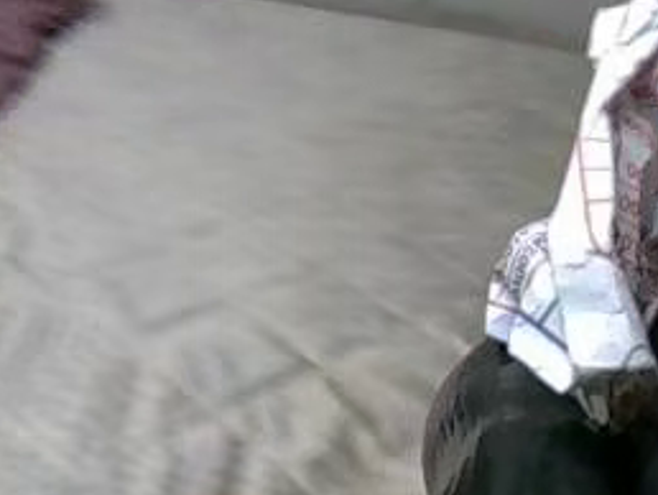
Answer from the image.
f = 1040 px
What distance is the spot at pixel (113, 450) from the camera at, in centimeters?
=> 65.1
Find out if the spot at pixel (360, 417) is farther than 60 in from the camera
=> no
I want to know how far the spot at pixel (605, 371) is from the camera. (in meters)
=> 0.070
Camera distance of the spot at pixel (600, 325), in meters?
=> 0.072
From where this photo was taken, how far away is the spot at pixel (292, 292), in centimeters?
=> 81.5
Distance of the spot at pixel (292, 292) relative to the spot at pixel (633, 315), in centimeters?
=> 74.4
